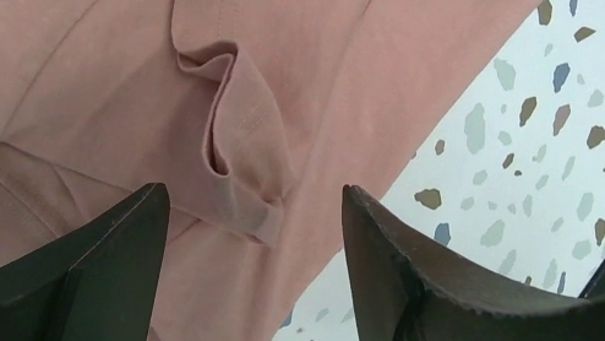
Operator: Fingertips: closer than 200mm to the pink cloth at pixel column 232, row 10? Return JSON.
Robot: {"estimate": true}
